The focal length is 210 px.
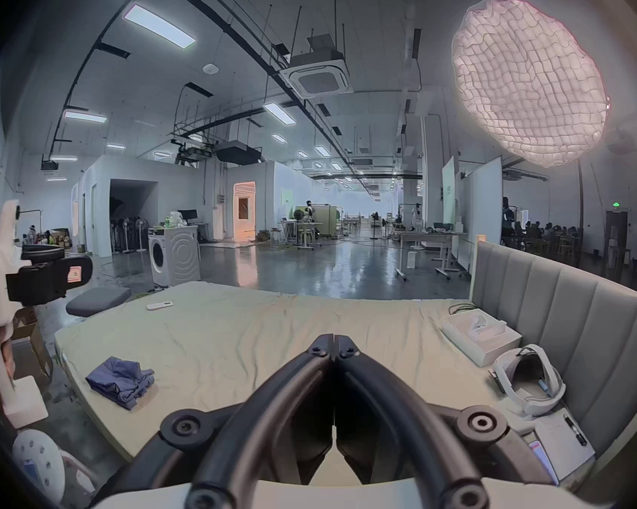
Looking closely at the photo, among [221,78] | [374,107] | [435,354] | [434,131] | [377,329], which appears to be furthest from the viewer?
[374,107]

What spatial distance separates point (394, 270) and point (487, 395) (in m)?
3.43

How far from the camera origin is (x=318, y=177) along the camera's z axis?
270.14 inches

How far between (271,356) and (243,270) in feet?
11.15

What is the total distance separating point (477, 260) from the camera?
0.96 m

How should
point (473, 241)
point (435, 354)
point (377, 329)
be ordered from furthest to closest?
point (473, 241) → point (377, 329) → point (435, 354)

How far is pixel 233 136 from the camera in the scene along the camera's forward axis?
6409 millimetres

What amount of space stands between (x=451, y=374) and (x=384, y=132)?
7638 mm

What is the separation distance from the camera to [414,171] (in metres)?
6.19

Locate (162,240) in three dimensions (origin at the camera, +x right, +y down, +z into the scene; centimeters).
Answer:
(-202.3, -16.5, 231.2)

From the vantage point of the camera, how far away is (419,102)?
365.1 centimetres

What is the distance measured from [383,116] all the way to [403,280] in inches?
226.68

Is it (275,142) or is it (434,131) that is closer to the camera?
(434,131)

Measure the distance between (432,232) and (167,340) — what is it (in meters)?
3.52

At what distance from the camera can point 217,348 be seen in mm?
685

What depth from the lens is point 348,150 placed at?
6.90 m

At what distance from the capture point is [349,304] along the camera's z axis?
111.4 cm

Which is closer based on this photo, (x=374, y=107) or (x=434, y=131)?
(x=434, y=131)

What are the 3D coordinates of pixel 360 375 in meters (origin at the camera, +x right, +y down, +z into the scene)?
(0.016, 0.048, 0.074)

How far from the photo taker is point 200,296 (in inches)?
46.89

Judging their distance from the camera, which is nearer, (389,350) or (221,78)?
(389,350)

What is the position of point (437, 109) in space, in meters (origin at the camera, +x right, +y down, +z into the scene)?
(3.355, -4.170, 4.574)

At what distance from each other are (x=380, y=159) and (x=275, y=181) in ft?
12.07
